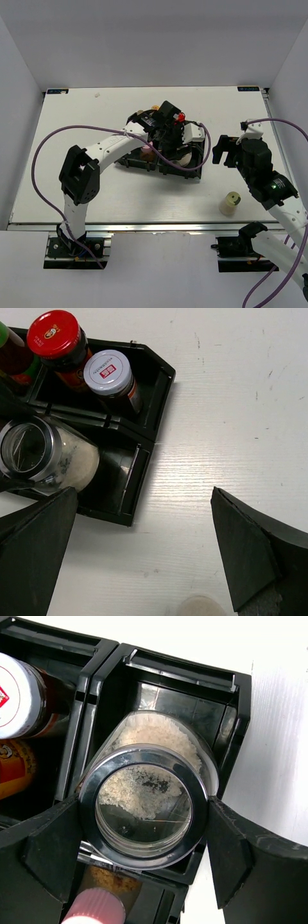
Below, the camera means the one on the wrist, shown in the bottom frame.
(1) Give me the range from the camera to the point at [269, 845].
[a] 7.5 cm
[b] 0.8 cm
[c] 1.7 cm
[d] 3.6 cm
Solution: a
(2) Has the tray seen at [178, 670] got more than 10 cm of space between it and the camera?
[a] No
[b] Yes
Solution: b
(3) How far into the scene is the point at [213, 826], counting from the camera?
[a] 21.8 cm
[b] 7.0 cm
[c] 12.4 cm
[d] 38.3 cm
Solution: c
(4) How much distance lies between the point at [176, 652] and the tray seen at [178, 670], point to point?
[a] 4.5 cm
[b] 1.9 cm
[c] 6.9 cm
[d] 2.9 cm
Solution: a
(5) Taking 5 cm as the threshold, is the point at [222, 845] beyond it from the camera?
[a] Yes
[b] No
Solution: a
